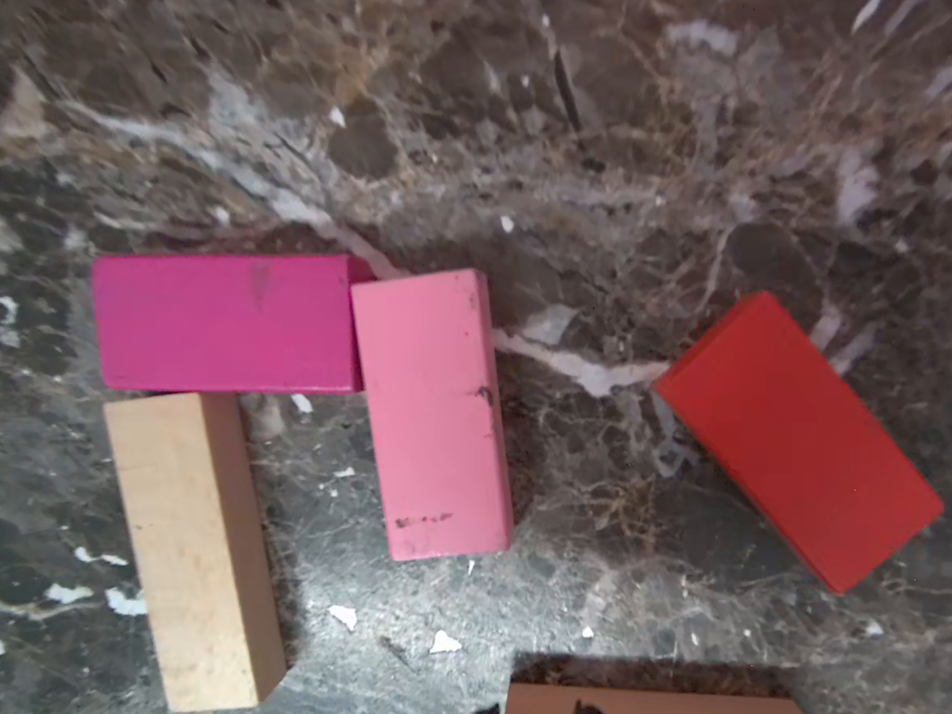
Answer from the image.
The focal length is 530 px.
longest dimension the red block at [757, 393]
approx. 62 millimetres

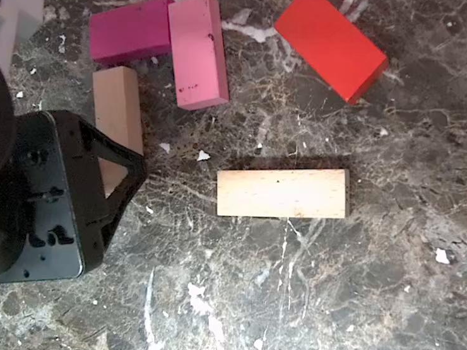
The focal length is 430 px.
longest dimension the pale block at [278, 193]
approx. 75 millimetres

